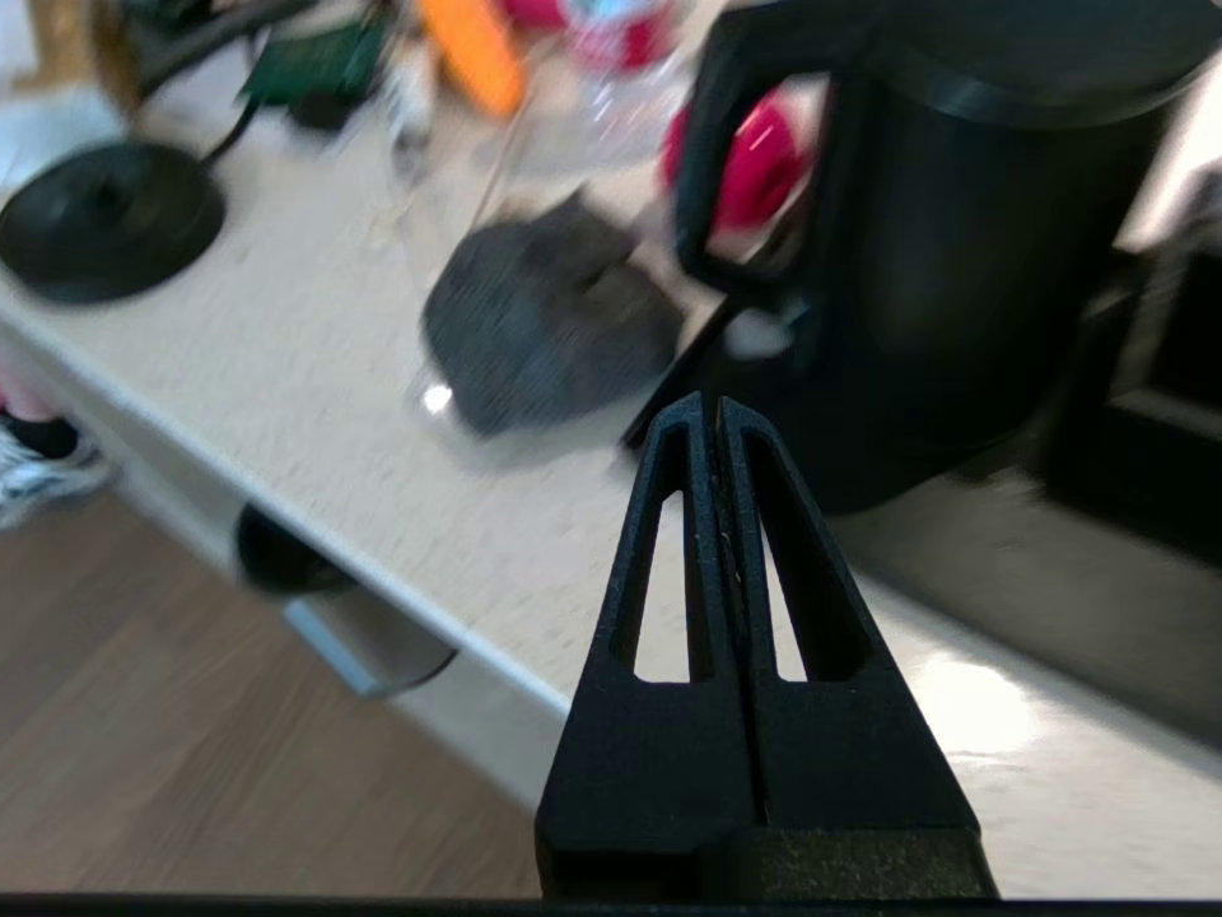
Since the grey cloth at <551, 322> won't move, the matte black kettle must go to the left in the image to meet it.
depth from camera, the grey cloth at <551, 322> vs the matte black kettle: farther
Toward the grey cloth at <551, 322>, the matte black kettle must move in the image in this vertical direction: down.
